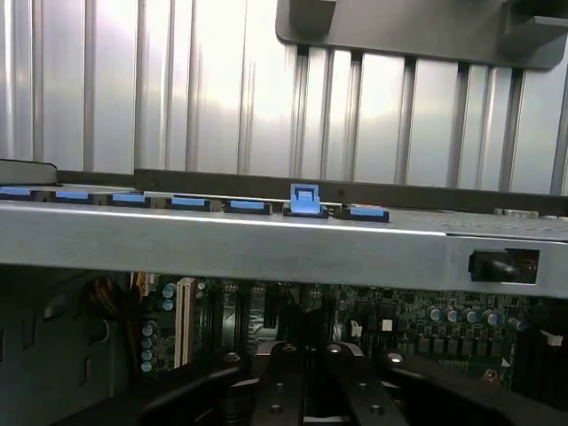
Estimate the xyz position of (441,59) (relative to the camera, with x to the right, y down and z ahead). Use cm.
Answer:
(11.7, -11.7, 25.6)

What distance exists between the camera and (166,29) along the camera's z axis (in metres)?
0.258

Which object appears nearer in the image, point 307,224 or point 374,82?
point 307,224

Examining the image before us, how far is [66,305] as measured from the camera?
0.178 metres

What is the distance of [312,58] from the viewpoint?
0.258 m

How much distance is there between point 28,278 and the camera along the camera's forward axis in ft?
0.496

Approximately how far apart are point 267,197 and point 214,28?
5.20 inches

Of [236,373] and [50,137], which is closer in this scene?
[236,373]

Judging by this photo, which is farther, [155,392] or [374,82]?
[374,82]

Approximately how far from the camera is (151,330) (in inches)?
9.89

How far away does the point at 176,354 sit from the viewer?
0.246 metres

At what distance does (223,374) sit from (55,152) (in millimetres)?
251

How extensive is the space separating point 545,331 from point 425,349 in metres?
0.085

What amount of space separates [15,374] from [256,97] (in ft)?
0.707

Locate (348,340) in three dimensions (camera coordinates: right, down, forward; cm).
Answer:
(4.7, 8.8, 24.8)

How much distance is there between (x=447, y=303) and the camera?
0.825 feet

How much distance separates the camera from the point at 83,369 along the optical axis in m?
0.200
